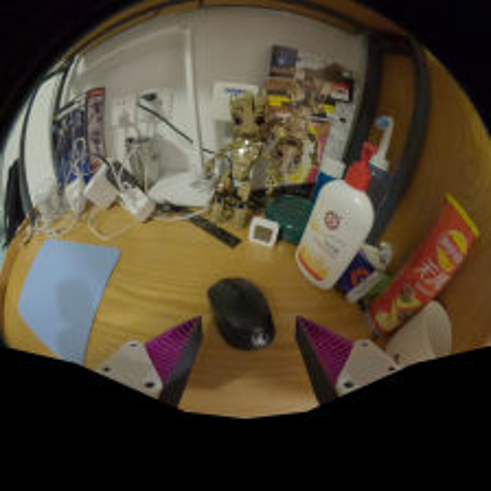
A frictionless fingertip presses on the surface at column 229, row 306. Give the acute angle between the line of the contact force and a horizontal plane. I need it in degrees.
74
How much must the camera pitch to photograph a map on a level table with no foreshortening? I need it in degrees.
47
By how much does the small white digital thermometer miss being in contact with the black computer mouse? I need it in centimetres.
9.8
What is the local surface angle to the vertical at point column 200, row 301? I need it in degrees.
90
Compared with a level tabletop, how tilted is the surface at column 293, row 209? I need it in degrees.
2
